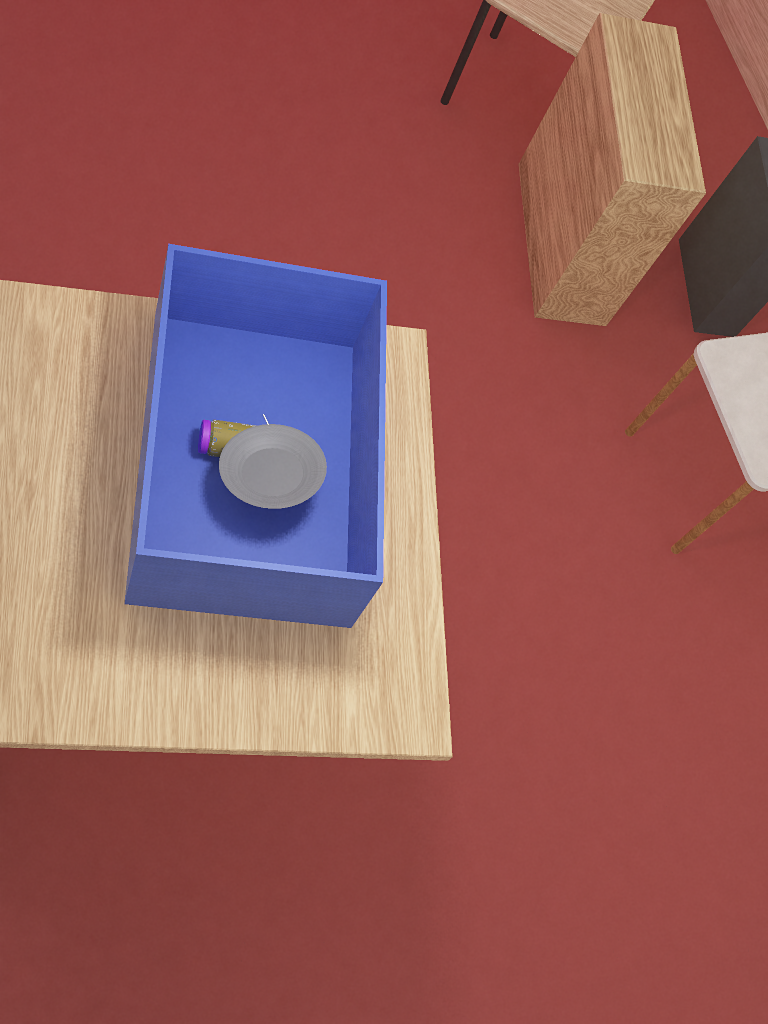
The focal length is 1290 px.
dist the spot at pixel (241, 337) to the spot at pixel (221, 346)?
A) 0.08 m
B) 0.05 m
Answer: B
How much distance separates the camera from the plate at (272, 466)?
A) 3.48 m
B) 1.52 m
C) 2.30 m
Answer: C
Quick one: depth of the spot at pixel (453, 538)?
A) 1.08 m
B) 1.93 m
C) 3.47 m
D) 6.24 m
Answer: C
What distance is there between the spot at pixel (189, 279) and the plate at (272, 466)?
A) 0.69 m
B) 0.38 m
C) 1.26 m
Answer: B
What's the spatial distance between the spot at pixel (135, 501) and the spot at pixel (453, 538)?
A) 12.70 m
B) 2.85 m
C) 1.35 m
D) 6.02 m
Answer: C
Report the depth value at the spot at pixel (135, 501).
A) 1.08 m
B) 10.09 m
C) 2.28 m
D) 4.80 m
Answer: C
From the camera, how far is the spot at pixel (241, 337)?
A) 2.49 m
B) 1.23 m
Answer: A
Is the spot at pixel (277, 916) further away from the camera than the spot at pixel (189, 279)?
A) No
B) Yes
Answer: B
